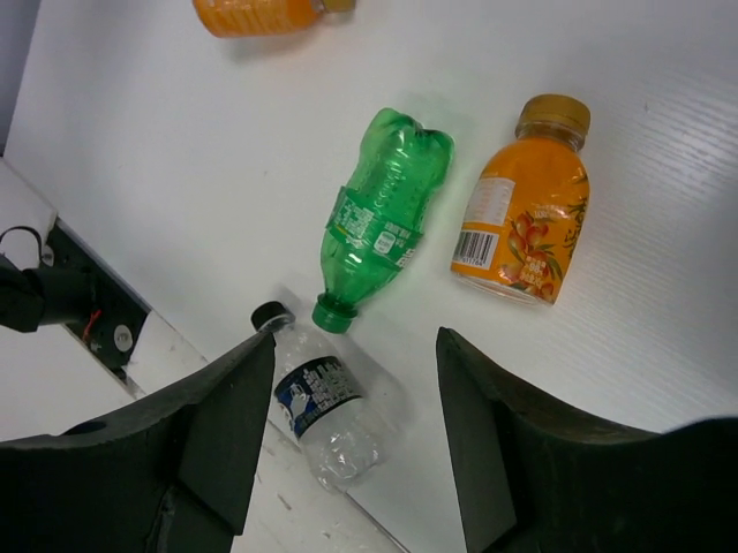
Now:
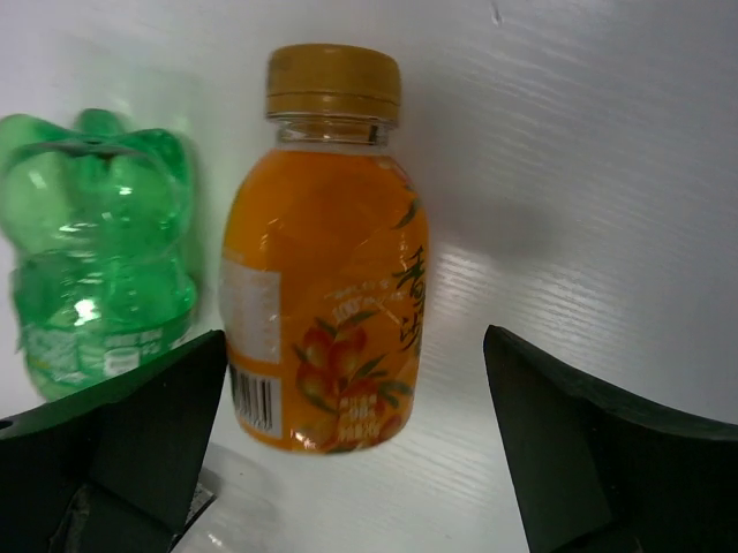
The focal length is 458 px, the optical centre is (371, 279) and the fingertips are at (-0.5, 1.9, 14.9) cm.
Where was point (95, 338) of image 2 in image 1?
[381, 220]
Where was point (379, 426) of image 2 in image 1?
[542, 283]
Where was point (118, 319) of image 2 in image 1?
[397, 213]
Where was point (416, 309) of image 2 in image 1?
[576, 229]
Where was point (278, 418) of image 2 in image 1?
[490, 257]
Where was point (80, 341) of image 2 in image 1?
[373, 219]
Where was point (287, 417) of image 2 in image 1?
[496, 256]
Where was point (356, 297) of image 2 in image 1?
[548, 208]
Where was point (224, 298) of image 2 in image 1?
[476, 197]
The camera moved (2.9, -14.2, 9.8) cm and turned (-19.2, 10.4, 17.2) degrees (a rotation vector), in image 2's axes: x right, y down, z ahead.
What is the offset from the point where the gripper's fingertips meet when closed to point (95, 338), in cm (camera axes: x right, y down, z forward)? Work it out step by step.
Same point in image 1: (381, 220)
Lens distortion: small
Corrected for the turn = (381, 220) rotated by (19.2, -10.4, -17.2) degrees = (249, 63)
Disparity in y = 63 − 338 = -275 px
Pixels from centre = 63 − 279 = -216 px
Depth = (focal length × move down − pixels from centre × move ahead) ÷ disparity = (458 × (-14.2) − (-216) × 9.8) ÷ (-275) = (-6503.6 − (-2116.8)) ÷ (-275) = -4386.8 ÷ (-275) = 16.0 cm
Right of the camera = (x − centre x) × depth ÷ focal length = (95 − 371) × 16.0 ÷ 458 = -9.6 cm
Down from the camera = (y − centre y) × depth ÷ focal length = (338 − 279) × 16.0 ÷ 458 = 2.1 cm
Offset = (right, down, depth) − fingertips = (-9.6, 2.1, 16.0) − (-0.5, 1.9, 14.9) = (-9.1, 0.2, 1.1) cm
Between the fingers? no
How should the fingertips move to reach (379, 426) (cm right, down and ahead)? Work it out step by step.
Same point in image 1: (542, 283)
Lens distortion: small
Corrected for the turn = (542, 283) rotated by (19.2, -10.4, -17.2) degrees = (432, 89)
Disparity in y = 89 − 426 = -337 px
Pixels from centre = 89 − 279 = -190 px
Depth = (focal length × move down − pixels from centre × move ahead) ÷ disparity = (458 × (-14.2) − (-190) × 9.8) ÷ (-337) = (-6503.6 − (-1862)) ÷ (-337) = -4641.6 ÷ (-337) = 13.8 cm
Right of the camera = (x − centre x) × depth ÷ focal length = (379 − 371) × 13.8 ÷ 458 = 0.2 cm
Down from the camera = (y − centre y) × depth ÷ focal length = (426 − 279) × 13.8 ÷ 458 = 4.4 cm
Offset = (right, down, depth) − fingertips = (0.2, 4.4, 13.8) − (-0.5, 1.9, 14.9) = (0.7, 2.5, -1.1) cm
Between the fingers? maybe
